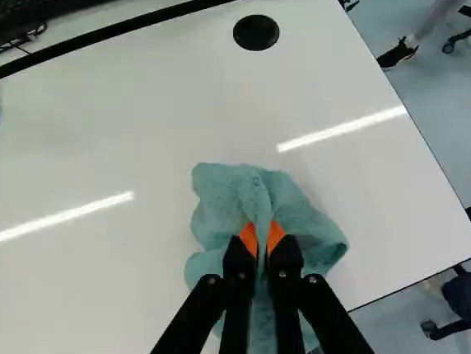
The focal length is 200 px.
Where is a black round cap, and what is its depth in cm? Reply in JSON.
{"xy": [255, 31], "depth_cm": 37.7}
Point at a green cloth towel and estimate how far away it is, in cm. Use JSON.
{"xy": [248, 204], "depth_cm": 16.7}
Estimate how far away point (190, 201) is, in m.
0.299
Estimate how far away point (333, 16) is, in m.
0.385
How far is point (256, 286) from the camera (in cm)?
14.0
